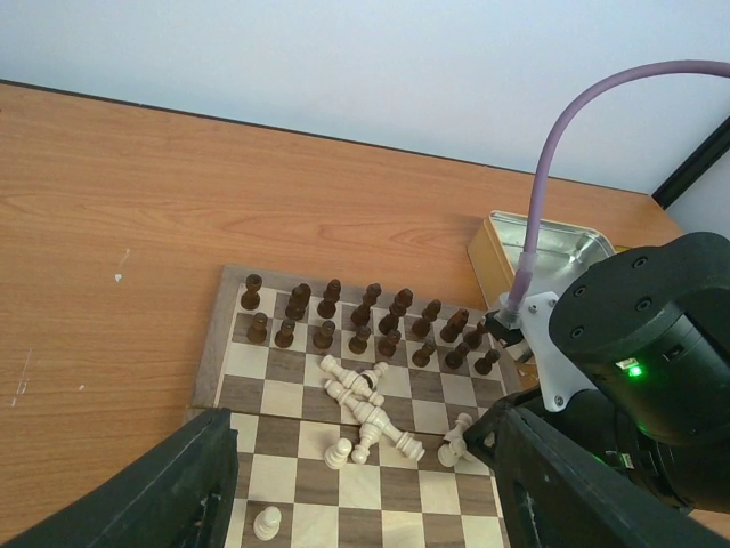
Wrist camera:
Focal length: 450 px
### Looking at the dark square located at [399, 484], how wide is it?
3.0 cm

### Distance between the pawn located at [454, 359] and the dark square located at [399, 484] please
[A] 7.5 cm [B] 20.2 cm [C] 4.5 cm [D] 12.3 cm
D

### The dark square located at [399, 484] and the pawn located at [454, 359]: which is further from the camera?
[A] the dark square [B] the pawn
B

